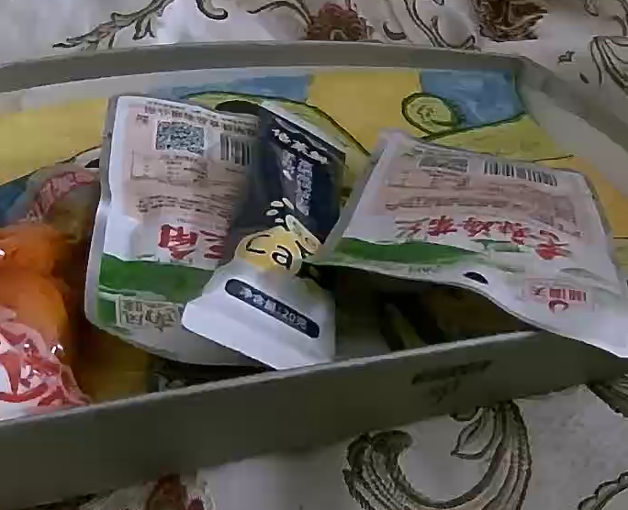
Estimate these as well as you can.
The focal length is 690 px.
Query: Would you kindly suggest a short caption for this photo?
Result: Assorted packets in a grey tray
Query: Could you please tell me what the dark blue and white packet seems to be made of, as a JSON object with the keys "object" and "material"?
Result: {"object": "dark blue and white packet", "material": "plastic film"}
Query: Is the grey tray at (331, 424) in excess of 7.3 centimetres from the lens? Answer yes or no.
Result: Yes
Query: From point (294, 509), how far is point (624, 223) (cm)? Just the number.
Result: 23.1
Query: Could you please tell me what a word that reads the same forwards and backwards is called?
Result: A palindrome
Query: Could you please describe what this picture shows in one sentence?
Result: A shallow grey tray with a colourful painted base holds several packaged items, including white, green and dark blue packets, on a pale cloth with a swirling floral pattern.
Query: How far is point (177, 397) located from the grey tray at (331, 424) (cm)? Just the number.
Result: 4.8
